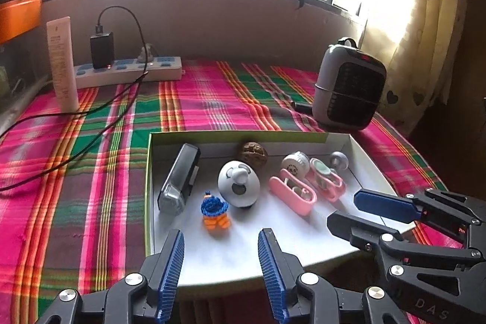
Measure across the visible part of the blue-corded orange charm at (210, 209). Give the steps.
Actual span ≈ 1.9 cm
Endpoints: (201, 211), (227, 208)
Apparent span = sqrt((227 - 201)^2 + (211 - 208)^2) = 26 px
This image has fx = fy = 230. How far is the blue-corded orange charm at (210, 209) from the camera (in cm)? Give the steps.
Depth = focal length * actual span / apparent span = 230 * 1.9 / 26 = 16.8 cm
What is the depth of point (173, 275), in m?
0.089
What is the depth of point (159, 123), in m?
0.279
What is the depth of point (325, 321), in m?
0.054
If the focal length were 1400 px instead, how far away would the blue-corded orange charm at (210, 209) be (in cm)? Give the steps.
Depth = focal length * actual span / apparent span = 1400 * 1.9 / 26 = 102.3 cm
